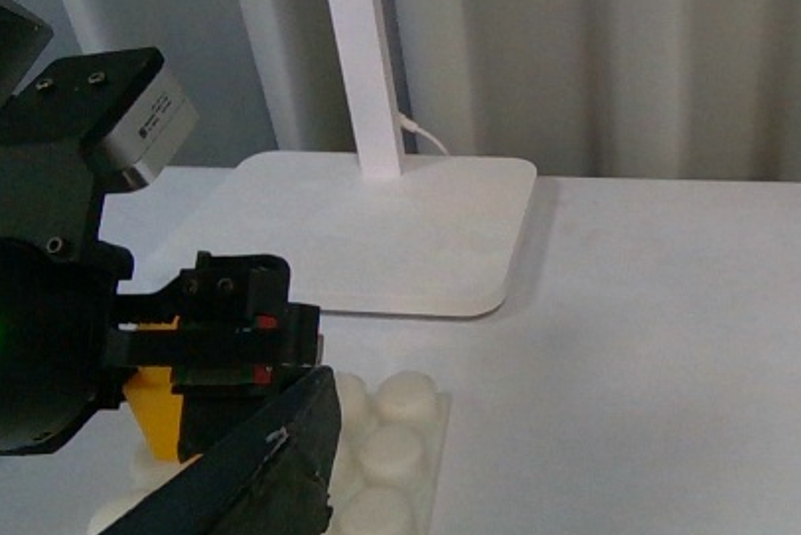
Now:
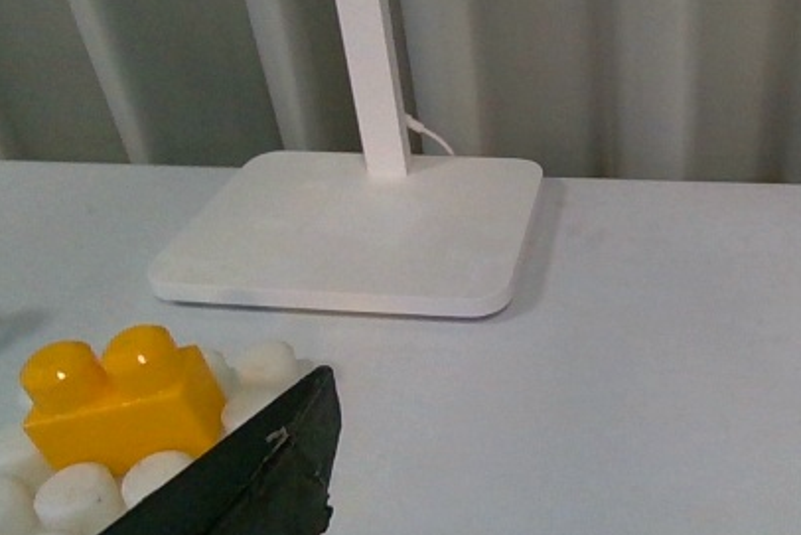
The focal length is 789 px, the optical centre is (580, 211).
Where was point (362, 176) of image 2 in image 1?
[356, 177]
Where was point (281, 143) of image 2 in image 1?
[275, 142]
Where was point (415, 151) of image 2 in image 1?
[409, 150]
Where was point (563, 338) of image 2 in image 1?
[559, 338]
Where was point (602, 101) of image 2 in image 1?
[597, 100]
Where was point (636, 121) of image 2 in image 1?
[631, 119]
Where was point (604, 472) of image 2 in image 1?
[600, 472]
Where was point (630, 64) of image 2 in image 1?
[625, 62]
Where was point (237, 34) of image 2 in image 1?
[231, 34]
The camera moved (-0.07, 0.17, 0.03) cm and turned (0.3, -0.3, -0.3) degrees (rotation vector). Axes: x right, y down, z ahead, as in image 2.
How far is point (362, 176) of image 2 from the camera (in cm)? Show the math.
Match in image 1: (356, 177)
Lens distortion: small
Corrected for the turn = (356, 177) rotated by (-0.3, 0.3, 0.3) degrees = (361, 180)
Parallax in y = 180 - 176 = 4 px, too small to triangulate
Estimated depth ≈ 54.1 cm
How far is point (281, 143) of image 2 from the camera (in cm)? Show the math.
Match in image 1: (275, 142)
Lens distortion: small
Corrected for the turn = (275, 142) rotated by (-0.3, 0.3, 0.3) degrees = (280, 145)
Parallax in y = 145 - 143 = 2 px, too small to triangulate
Estimated depth ≈ 65.3 cm
